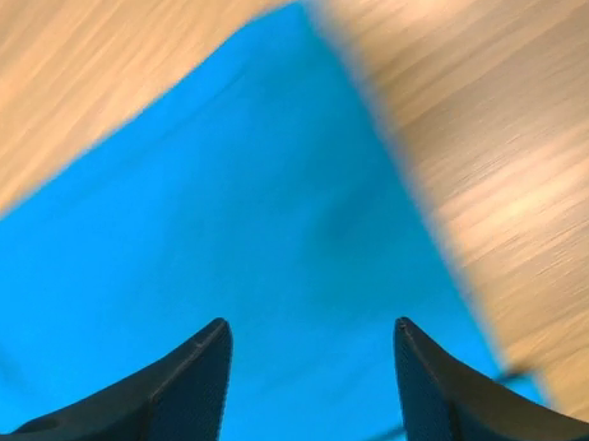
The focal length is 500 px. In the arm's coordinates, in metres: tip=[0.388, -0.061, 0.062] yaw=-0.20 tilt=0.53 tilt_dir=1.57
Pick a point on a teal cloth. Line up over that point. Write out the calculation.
Teal cloth: pixel (251, 203)
Going straight down, the gripper lands at: (328, 270)
Gap right in the image ≈ -0.028 m
Gap up in the image ≈ 0.027 m
Image right, in the arm's axes = (cos(yaw), sin(yaw)) = (cos(-0.20), sin(-0.20)) = (0.980, -0.199)
Image up, in the arm's axes = (-sin(yaw), cos(yaw)) = (0.199, 0.980)
Move = gap right × image right + gap up × image up = -0.028 × (0.980, -0.199) + 0.027 × (0.199, 0.980) = (-0.022, 0.032) m
Goal = tip + move = (0.388, -0.061) + (-0.022, 0.032) = (0.366, -0.029) m
Length of the move = √((-0.022)² + 0.032²) = 0.039 m
Lined up to begin with (within 0.02 m)? 0.039 ≥ 0.02, so no
